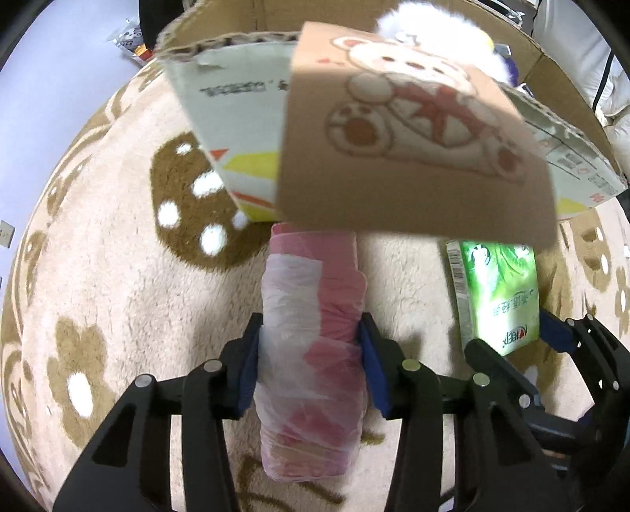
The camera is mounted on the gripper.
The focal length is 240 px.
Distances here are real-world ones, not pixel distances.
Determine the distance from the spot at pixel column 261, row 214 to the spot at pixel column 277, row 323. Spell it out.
six centimetres
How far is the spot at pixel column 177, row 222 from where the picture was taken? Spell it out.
thirteen centimetres
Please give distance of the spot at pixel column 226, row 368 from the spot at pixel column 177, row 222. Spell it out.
nine centimetres
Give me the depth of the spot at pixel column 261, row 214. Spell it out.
twelve centimetres
